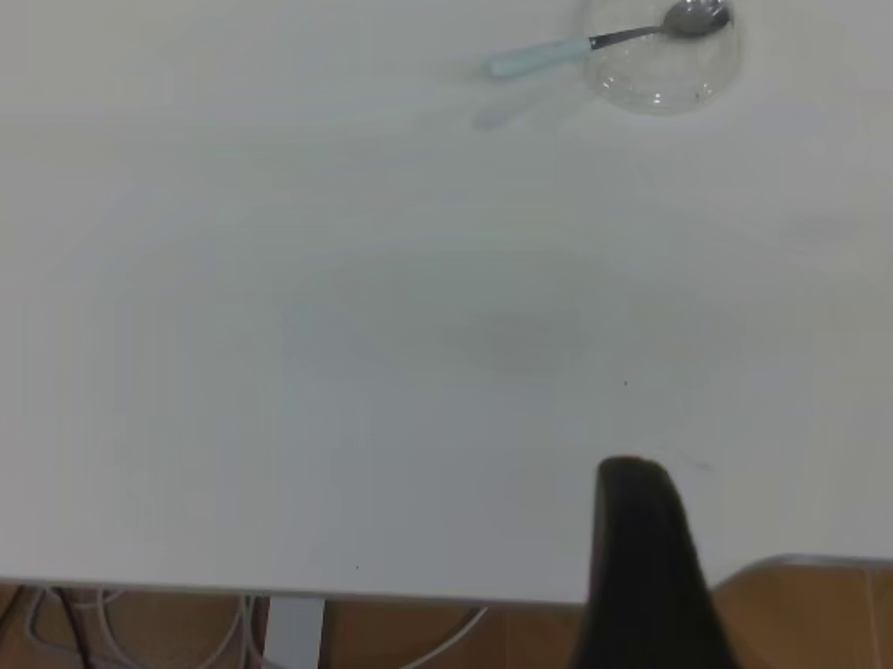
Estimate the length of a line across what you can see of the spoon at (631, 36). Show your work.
True size ≈ 12.7 cm
Edges: (501, 77), (730, 6)
Apparent size = sqrt((730 - 501)^2 + (77 - 6)^2) = 240 px
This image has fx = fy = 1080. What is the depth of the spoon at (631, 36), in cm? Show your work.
Distance from the camera = focal length * true size / apparent size = 1080 * 12.7 / 240 = 57.1 cm
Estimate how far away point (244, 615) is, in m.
1.36
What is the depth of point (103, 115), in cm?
55.4
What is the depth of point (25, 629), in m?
1.36
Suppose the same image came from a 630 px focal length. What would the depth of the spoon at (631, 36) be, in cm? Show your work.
Distance from the camera = focal length * true size / apparent size = 630 * 12.7 / 240 = 33.3 cm
